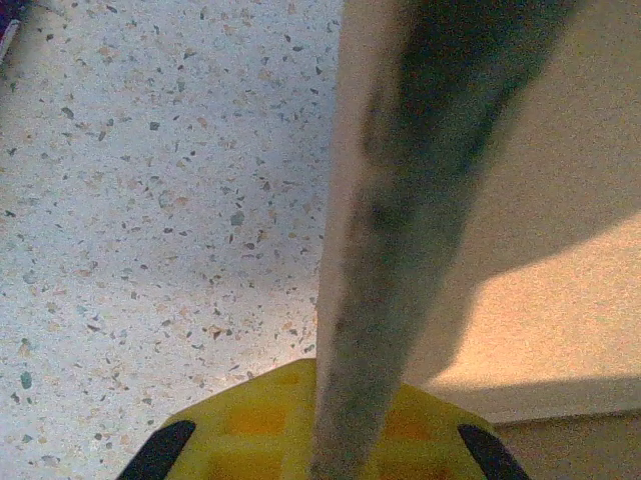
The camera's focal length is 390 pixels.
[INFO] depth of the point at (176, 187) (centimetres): 12.5
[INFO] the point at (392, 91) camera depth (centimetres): 11.2
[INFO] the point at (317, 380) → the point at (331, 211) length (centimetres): 6.4
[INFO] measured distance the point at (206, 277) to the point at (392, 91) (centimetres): 8.2
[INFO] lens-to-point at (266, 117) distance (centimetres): 12.7
